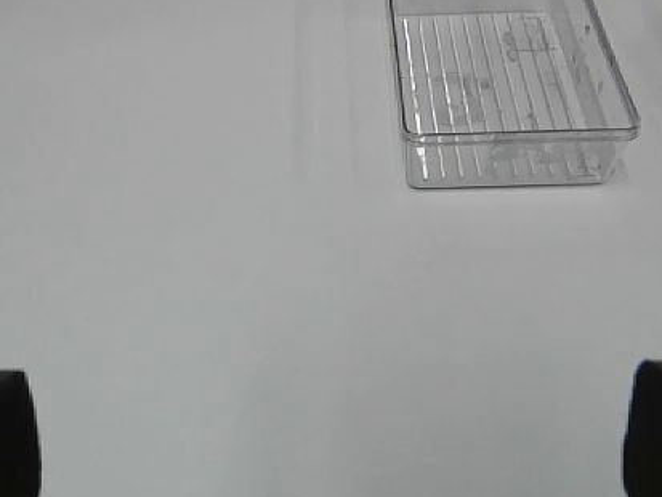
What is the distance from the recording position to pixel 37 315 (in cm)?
42.2

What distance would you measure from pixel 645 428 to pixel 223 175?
38.9 cm

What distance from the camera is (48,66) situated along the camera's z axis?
1.799ft

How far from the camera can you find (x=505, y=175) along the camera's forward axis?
473 millimetres

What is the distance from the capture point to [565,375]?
0.398m

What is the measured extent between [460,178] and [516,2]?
0.186 metres

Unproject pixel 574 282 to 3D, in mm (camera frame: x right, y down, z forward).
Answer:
(132, 19, 432)

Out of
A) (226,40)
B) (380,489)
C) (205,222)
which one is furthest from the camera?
(226,40)

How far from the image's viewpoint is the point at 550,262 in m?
0.442

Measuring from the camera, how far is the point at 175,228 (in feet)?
1.501

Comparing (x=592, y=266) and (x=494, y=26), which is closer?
(x=592, y=266)

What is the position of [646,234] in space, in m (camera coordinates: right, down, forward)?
(0.180, -0.008, 0.453)

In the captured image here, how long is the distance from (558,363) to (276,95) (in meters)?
0.254

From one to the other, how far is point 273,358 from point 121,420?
0.079 meters

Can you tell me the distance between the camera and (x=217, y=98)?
0.526m

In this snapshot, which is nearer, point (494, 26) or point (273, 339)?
point (273, 339)

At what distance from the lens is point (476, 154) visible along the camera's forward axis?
1.495 ft

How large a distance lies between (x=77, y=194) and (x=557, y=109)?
0.309 meters

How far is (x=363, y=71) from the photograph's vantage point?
0.542 meters

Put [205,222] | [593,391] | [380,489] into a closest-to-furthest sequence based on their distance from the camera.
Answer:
[380,489]
[593,391]
[205,222]

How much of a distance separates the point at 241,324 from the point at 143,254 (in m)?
0.075

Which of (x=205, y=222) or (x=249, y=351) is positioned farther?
(x=205, y=222)

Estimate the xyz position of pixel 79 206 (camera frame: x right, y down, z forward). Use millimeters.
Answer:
(-149, -25, 468)
